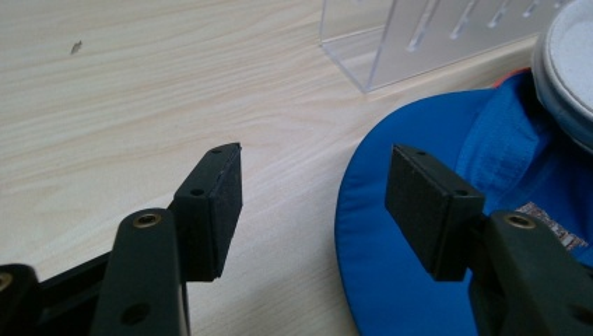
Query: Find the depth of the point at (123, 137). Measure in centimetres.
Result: About 17.6 cm
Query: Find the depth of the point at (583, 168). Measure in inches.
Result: About 6.5 in
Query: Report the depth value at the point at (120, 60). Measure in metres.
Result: About 0.214 m
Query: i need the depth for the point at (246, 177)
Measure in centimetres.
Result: About 16.7 cm
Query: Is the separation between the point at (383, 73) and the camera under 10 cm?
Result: No
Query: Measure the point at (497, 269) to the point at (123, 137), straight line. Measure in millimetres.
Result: About 187 mm
